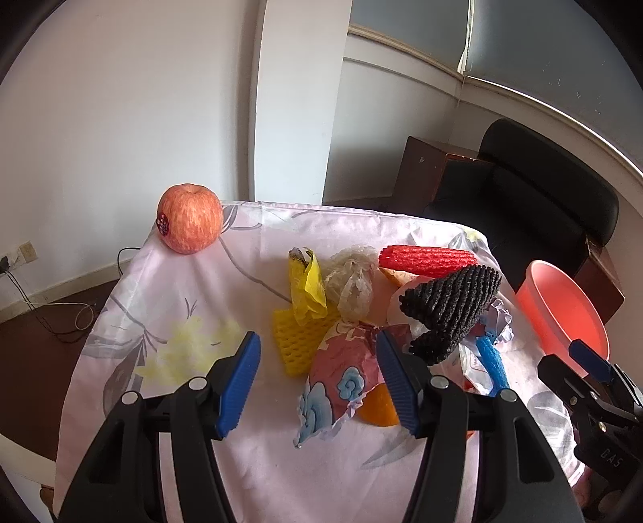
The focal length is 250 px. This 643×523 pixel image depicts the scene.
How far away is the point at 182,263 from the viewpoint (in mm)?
250

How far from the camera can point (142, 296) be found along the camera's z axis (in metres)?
0.205

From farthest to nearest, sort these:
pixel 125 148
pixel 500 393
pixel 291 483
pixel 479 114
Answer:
1. pixel 479 114
2. pixel 125 148
3. pixel 291 483
4. pixel 500 393

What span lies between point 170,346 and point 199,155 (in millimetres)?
765

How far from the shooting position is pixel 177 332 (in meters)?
0.188

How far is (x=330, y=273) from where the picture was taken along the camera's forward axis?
0.688 ft

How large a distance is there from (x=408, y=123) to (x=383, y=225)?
3.802 feet

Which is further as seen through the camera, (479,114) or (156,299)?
(479,114)

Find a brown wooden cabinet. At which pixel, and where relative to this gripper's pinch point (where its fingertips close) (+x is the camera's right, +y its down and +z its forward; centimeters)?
(426, 173), offset (37.3, -38.2, 62.7)

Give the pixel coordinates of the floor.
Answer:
(60, 318)

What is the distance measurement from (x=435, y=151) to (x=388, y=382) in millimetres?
831

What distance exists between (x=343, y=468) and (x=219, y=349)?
5.25 inches

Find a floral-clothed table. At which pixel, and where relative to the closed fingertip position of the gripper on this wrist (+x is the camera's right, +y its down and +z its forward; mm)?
(258, 442), offset (-42, 80, 6)

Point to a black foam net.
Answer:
(450, 310)

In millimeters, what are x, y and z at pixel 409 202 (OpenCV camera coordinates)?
(339, -266, 864)

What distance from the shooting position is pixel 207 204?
9.63 inches

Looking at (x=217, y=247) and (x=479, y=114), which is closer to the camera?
(x=217, y=247)

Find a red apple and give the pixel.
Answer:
[189, 217]

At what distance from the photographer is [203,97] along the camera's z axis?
0.578 metres

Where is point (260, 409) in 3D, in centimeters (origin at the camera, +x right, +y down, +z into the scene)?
(-4.3, 9.8, 15.5)

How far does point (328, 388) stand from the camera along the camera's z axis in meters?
0.129

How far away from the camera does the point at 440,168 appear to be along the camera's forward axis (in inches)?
27.63
